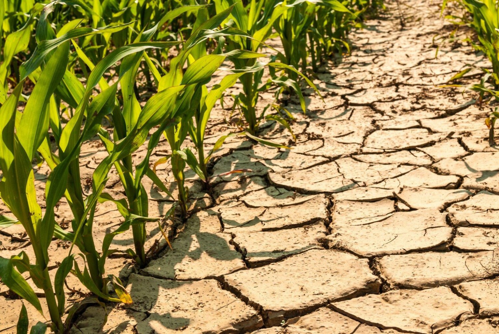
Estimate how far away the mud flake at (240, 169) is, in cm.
259.4
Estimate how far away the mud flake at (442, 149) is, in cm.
255.5
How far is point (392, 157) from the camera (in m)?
2.54
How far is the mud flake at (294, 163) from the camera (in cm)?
259.4
